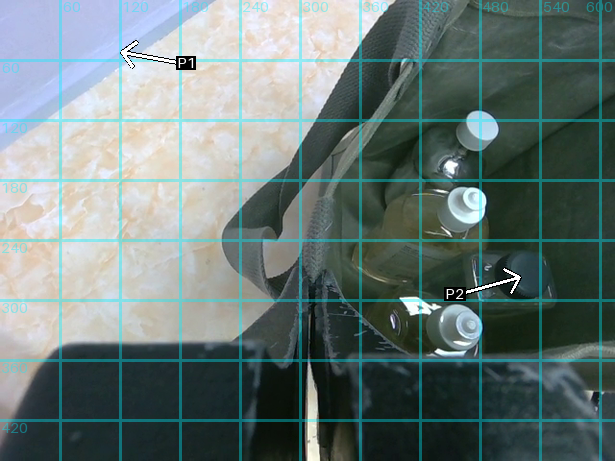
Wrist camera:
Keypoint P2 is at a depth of 25.7 centimeters.
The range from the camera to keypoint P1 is 48.5 centimeters.
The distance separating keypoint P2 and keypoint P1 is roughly 52.4 centimeters.
